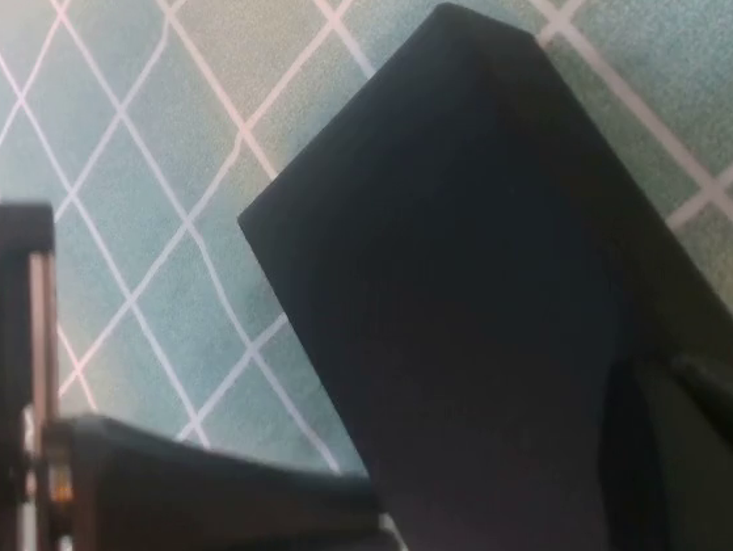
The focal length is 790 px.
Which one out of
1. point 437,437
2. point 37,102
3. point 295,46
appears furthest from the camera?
point 37,102

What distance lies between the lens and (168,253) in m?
0.255

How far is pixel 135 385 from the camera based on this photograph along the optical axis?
0.267 m

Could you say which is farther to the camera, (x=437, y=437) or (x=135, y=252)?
(x=135, y=252)

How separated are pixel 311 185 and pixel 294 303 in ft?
0.085

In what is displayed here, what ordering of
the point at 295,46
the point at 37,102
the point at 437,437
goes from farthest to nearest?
the point at 37,102 → the point at 295,46 → the point at 437,437

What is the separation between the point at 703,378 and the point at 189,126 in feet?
0.587

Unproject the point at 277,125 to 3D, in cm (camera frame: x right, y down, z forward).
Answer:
(-2.5, -4.2, 22.0)

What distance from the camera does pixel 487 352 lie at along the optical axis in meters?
0.141

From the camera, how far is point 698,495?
7.9 cm

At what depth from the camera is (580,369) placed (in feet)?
0.428

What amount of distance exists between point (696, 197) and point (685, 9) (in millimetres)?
35

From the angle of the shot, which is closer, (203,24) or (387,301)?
(387,301)

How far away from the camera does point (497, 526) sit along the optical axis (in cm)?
14.5

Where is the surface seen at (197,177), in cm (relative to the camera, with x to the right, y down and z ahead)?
(-5.2, -3.0, 24.4)

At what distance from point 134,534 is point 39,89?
0.200 meters

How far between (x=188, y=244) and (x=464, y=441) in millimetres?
132

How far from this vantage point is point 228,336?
0.778 feet

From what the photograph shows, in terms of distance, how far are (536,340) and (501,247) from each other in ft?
0.056

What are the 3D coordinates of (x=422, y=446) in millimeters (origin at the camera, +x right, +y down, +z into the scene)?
(11, 33, 153)

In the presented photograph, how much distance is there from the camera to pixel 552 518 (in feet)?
0.449

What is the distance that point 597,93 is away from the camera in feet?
0.529

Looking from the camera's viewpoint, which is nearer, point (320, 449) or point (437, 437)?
point (437, 437)
